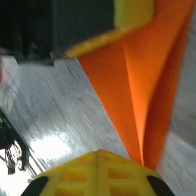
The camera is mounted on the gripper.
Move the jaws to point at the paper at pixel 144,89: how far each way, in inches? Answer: right: 1.3 inches, up: 1.1 inches
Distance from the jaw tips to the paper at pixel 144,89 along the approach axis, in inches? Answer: 1.5 inches
